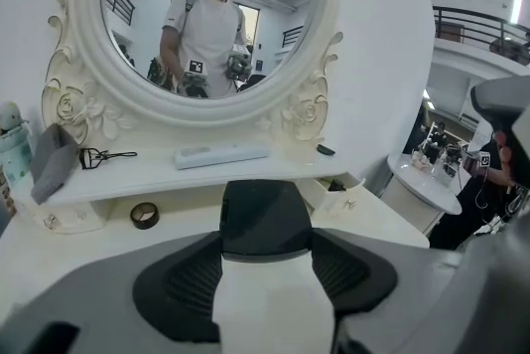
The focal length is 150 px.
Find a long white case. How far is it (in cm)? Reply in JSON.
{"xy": [220, 153], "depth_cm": 26.0}
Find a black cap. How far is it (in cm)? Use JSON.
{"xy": [326, 150], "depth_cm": 41.0}
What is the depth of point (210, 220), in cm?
25.8
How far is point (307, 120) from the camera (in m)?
0.36
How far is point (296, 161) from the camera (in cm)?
32.9
